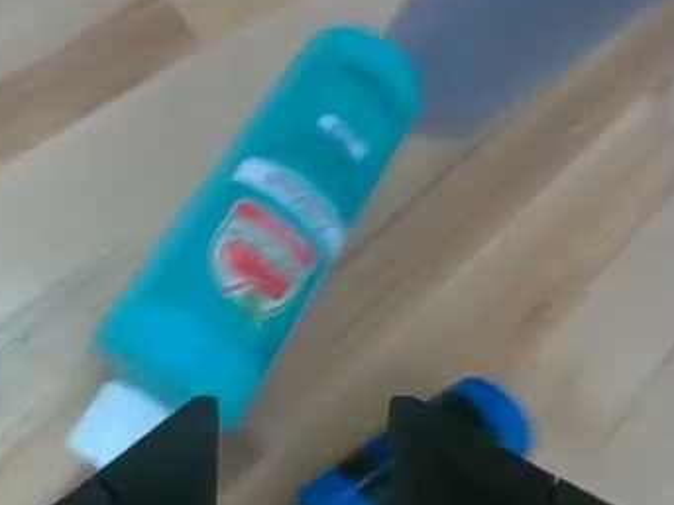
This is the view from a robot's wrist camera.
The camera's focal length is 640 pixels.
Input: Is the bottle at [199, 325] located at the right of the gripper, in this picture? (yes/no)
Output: no
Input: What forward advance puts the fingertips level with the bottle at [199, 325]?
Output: 6.1 cm
